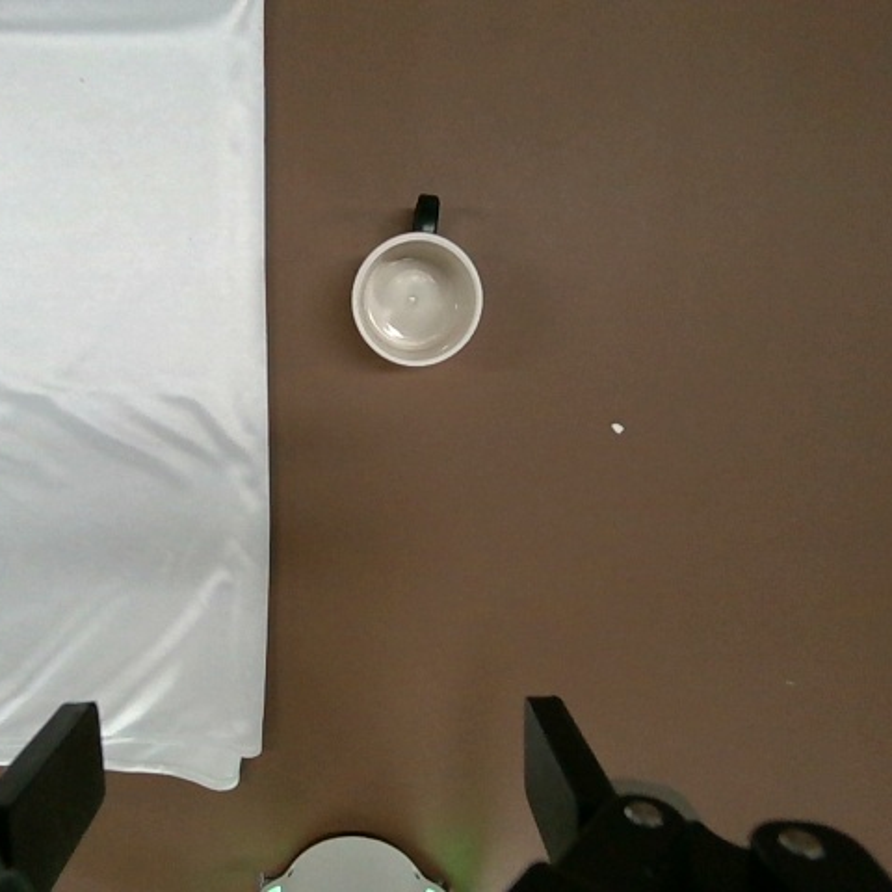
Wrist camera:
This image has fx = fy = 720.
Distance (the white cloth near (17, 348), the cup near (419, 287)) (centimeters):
35.0
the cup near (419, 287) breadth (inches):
4.0
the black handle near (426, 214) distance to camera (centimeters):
56.4
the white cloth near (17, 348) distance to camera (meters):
0.621
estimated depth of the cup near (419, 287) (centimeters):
59.9
